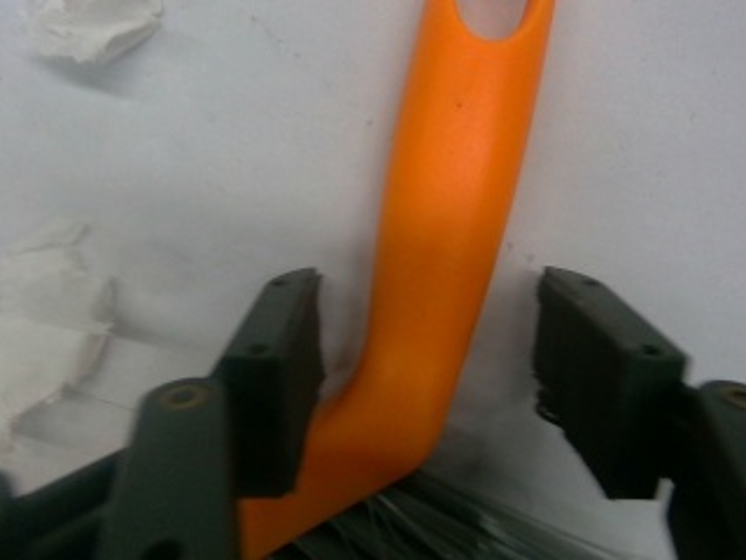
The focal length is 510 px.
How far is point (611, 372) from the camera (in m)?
0.067
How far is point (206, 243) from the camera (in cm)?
10.4
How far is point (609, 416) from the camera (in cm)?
6.8
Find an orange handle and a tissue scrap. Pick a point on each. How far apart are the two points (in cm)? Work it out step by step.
Orange handle: pixel (462, 134), depth ≈ 9.0 cm
Tissue scrap: pixel (80, 29), depth ≈ 10.1 cm
Difference in the image plane ≈ 7.9 cm
Depth difference = 10.1 − 9.0 = 1.1 cm
Total distance = √(difference in the image plane² + depth difference²) = √(7.9² + 1.1²) = 8.0 cm
